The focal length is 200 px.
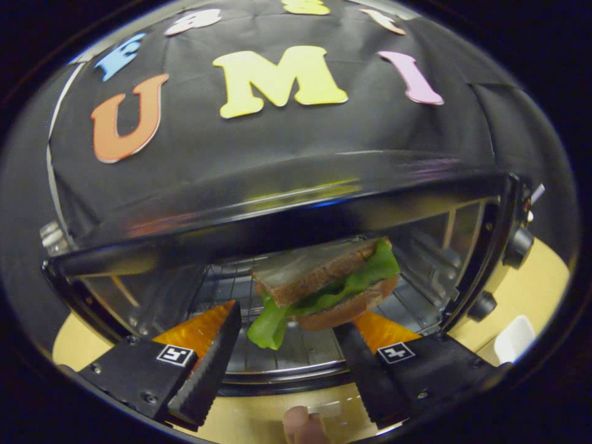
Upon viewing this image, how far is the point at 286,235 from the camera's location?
0.074 meters

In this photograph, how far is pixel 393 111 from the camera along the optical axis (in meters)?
0.448

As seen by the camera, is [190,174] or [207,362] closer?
[207,362]

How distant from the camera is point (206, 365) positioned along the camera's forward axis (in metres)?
0.061

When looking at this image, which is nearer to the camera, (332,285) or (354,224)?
(354,224)

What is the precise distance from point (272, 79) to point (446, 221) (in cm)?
54.8

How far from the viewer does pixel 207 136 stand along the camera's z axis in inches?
16.75

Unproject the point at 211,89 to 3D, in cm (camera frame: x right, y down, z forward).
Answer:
(-21.7, -41.4, 38.4)

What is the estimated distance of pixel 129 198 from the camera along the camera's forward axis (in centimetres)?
39.8

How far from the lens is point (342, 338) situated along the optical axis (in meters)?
0.099

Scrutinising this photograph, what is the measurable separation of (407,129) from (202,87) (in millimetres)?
605

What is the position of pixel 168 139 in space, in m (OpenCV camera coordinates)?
(-0.329, -0.253, 0.399)

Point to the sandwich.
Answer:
[327, 283]

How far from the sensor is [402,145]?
1.590ft

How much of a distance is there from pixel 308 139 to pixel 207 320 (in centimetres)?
48.5

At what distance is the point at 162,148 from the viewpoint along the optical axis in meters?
0.401

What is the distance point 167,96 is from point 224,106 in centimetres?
18.7

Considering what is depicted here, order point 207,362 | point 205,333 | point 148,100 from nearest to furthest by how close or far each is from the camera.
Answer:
point 207,362, point 205,333, point 148,100

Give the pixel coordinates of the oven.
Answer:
(275, 203)
